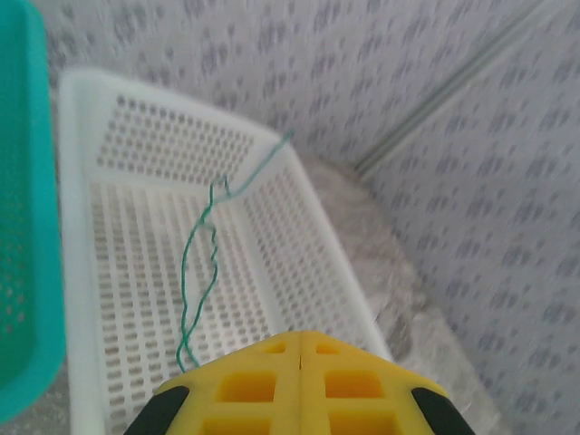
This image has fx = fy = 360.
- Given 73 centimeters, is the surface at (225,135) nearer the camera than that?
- Yes.
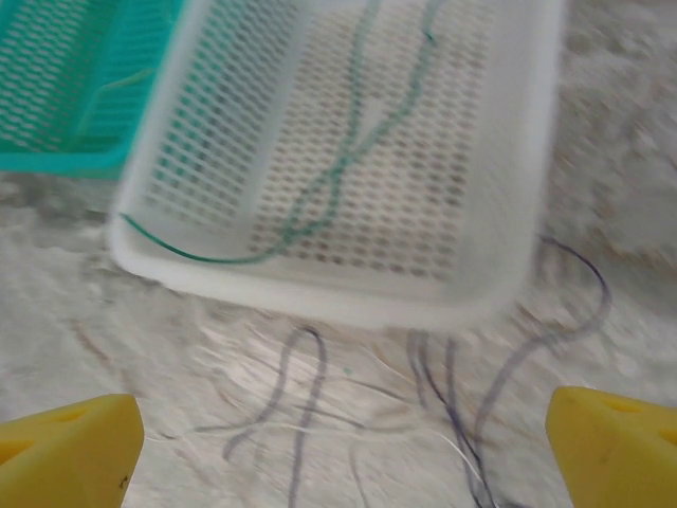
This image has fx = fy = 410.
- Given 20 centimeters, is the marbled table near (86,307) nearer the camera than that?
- No.
